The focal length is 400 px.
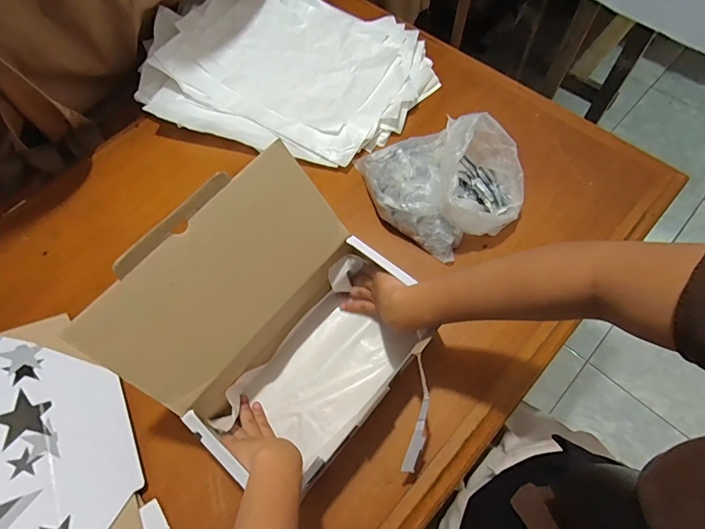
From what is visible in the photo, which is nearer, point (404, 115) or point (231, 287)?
point (231, 287)

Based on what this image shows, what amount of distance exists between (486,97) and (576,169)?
7.95 inches

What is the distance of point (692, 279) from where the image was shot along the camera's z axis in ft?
0.780

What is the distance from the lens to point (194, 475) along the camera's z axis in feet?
1.711

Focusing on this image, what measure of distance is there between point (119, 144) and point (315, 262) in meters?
0.470

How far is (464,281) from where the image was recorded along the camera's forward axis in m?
0.378

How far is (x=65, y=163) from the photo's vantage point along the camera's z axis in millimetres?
748

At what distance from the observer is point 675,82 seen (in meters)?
1.547

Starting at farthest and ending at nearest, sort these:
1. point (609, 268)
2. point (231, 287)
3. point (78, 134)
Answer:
point (78, 134) → point (231, 287) → point (609, 268)

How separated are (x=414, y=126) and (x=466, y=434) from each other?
0.544 meters

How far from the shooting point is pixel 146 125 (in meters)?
0.726

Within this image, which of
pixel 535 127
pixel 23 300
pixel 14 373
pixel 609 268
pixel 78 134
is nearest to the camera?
pixel 609 268

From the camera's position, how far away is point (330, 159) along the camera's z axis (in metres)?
0.659

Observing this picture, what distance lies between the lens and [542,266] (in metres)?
0.327

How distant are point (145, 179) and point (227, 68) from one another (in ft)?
0.821

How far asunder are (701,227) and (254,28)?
60.31 inches

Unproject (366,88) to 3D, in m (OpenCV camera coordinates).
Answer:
(0.024, -0.300, 0.687)

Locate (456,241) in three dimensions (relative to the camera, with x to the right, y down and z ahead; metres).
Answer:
(0.151, -0.034, 0.586)

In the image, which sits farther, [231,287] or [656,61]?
[656,61]

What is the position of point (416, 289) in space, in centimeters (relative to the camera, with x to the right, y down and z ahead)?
(6.6, 2.6, 41.7)

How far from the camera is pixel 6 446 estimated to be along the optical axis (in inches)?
17.48

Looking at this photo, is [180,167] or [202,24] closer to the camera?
[180,167]

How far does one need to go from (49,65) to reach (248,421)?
0.602 metres
